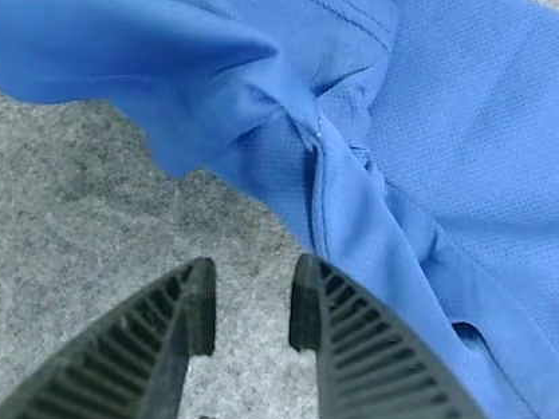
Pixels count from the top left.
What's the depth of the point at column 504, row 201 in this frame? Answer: 18.5 cm
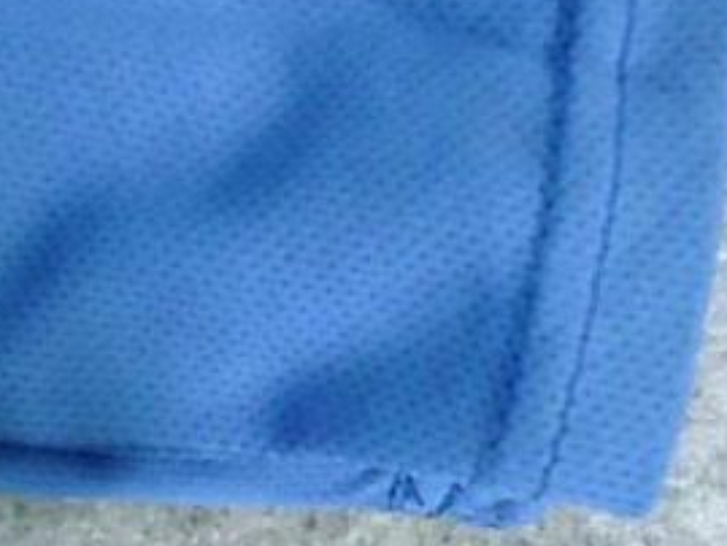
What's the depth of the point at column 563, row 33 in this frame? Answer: 13.8 cm
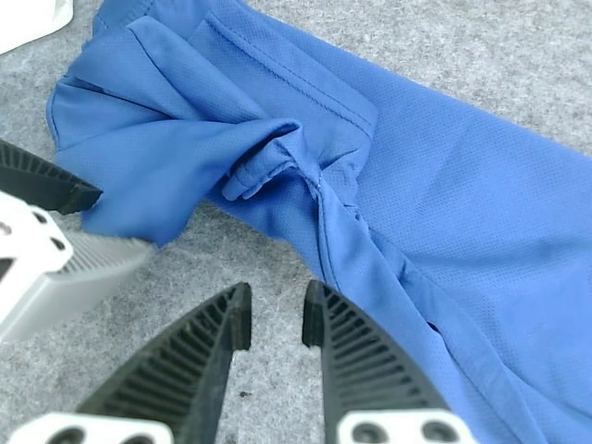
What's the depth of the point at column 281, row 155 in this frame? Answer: 16.1 cm
